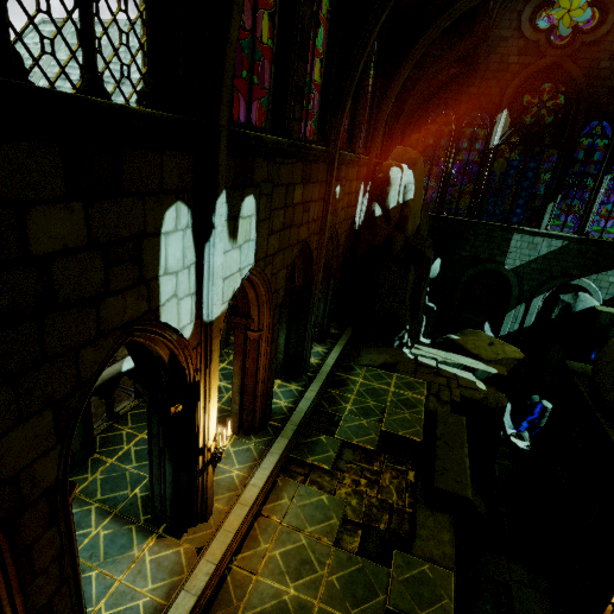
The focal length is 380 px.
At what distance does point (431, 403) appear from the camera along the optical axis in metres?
12.8

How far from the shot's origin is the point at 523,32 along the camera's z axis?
856 inches

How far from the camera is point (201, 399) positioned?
6.31 metres

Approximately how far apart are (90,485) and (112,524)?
1.16 m

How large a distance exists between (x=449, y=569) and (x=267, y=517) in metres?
3.71

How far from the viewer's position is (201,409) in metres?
6.38

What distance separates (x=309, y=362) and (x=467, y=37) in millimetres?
17191

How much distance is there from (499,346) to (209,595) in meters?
15.1

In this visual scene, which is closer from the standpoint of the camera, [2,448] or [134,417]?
[2,448]

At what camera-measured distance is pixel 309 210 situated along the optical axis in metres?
9.60

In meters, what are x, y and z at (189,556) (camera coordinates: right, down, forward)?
(-2.09, 4.42, 6.78)

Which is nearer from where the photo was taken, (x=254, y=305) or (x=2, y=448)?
(x=2, y=448)

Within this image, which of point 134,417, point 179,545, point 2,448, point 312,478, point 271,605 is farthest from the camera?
point 134,417

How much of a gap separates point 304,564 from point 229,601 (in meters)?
1.45

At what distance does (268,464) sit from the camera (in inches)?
345

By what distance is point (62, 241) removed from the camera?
10.7ft

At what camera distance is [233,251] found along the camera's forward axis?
247 inches

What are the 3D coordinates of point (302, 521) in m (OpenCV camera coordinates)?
(-0.10, 4.42, 7.89)

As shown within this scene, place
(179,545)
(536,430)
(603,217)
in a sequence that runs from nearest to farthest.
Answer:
1. (179,545)
2. (536,430)
3. (603,217)

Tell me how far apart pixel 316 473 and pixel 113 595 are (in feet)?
15.3

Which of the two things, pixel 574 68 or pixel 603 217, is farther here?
pixel 603 217

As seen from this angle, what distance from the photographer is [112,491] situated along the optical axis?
7.80 metres

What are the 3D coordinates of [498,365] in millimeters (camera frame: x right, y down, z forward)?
(7817, 2374, 15681)
